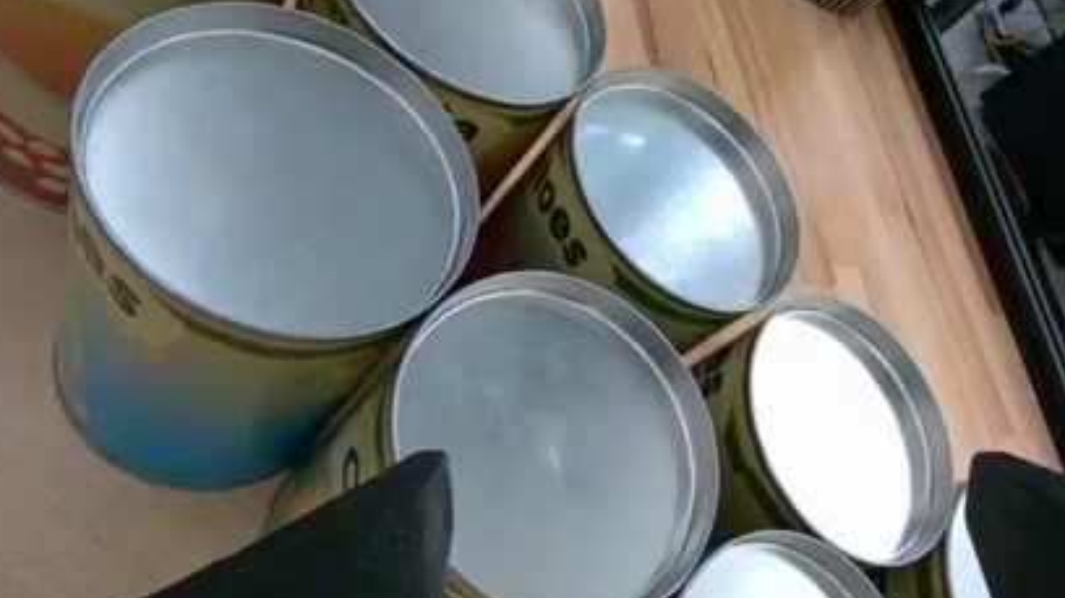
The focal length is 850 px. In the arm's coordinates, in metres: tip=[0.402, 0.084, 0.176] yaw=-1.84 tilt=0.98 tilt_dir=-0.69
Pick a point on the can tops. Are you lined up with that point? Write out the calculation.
Can tops: pixel (546, 437)
Going straight down, the gripper lands at: (550, 562)
Gap right in the picture ≈ -0.001 m
Gap up in the picture ≈ 0.024 m
Picture right, in the arm's axes = (cos(yaw), sin(yaw)) = (cos(-1.84), sin(-1.84)) = (-0.266, -0.964)
Picture up, in the arm's axes = (-sin(yaw), cos(yaw)) = (0.964, -0.266)
Move = gap right × picture right + gap up × picture up = -0.001 × (-0.266, -0.964) + 0.024 × (0.964, -0.266) = (0.023, -0.005) m
New position = tip + move = (0.402, 0.084) + (0.023, -0.005) = (0.425, 0.079) m
Length of the move = √(0.023² + (-0.005)²) = 0.024 m
Lined up (within 0.02 m)? 0.024 ≥ 0.02, so no
